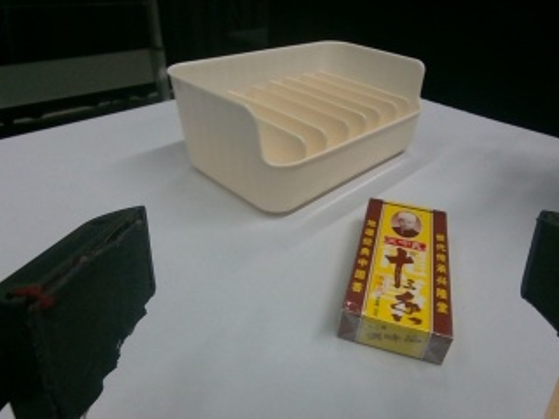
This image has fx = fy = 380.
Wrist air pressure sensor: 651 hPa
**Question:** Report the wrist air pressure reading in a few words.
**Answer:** 651 hPa

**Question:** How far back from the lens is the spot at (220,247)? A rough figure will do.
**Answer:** I'd estimate 28 centimetres.

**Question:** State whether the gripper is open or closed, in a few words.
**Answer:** The gripper is open

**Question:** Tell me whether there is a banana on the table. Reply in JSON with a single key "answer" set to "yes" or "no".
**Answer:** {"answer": "no"}

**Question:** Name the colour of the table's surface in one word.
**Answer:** White

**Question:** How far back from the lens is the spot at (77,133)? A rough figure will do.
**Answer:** About 43 centimetres.

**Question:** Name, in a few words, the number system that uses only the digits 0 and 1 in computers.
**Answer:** The binary system

